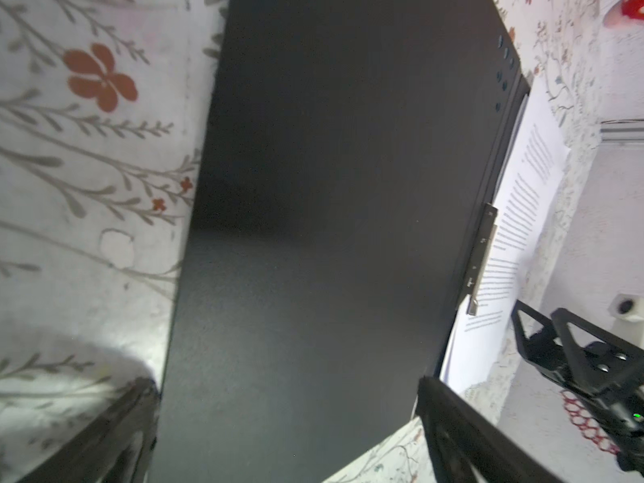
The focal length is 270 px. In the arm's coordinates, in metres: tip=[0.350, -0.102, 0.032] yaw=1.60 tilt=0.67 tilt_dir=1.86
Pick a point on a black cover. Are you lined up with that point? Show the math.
Black cover: pixel (327, 230)
Spot straight below the gripper: (251, 350)
Offset right in the image ≈ 0.041 m
Offset up in the image ≈ 0.044 m
Image right, in the arm's axes = (cos(yaw), sin(yaw)) = (cos(1.60), sin(1.60)) = (-0.029, 1.000)
Image up, in the arm's axes = (-sin(yaw), cos(yaw)) = (-1.000, -0.029)
Move = offset right * image right + offset up * image up = 0.041 * (-0.029, 1.000) + 0.044 * (-1.000, -0.029) = (-0.045, 0.040) m
New position = tip + move = (0.350, -0.102) + (-0.045, 0.040) = (0.305, -0.062) m
Length of the move = sqrt((-0.045)^2 + 0.040^2) = 0.060 m
Lined up (within 0.02 m)? 0.060 >= 0.02, so no
